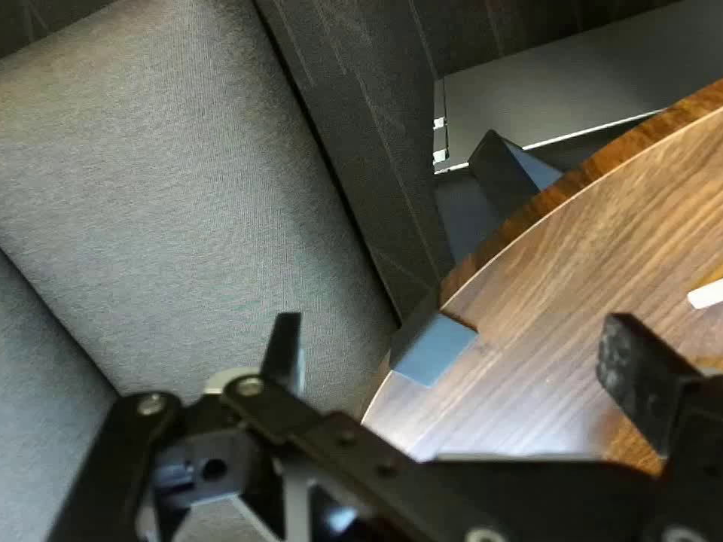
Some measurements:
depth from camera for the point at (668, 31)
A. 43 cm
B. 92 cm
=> B.
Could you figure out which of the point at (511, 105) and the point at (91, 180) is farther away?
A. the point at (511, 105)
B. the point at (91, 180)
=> B.
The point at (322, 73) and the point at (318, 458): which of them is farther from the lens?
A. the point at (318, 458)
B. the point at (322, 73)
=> B.
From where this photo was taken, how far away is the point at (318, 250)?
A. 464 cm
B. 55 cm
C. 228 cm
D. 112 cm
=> D.
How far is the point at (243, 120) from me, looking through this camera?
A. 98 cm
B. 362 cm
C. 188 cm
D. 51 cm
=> A.
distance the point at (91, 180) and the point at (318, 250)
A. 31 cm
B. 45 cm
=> B.
